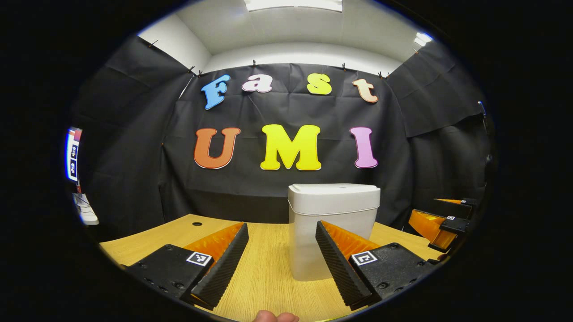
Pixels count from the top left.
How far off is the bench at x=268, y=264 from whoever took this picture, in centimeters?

The bench at x=268, y=264 sits about 32.7 cm away.

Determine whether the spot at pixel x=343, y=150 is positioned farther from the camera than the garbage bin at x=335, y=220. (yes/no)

Yes

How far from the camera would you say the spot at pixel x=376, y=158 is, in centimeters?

Approximately 74.3 cm.

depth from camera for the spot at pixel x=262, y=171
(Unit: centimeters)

Approximately 72.6 cm.

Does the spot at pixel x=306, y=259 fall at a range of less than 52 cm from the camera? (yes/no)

Yes

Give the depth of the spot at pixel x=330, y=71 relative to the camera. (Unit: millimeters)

That's 859 mm.

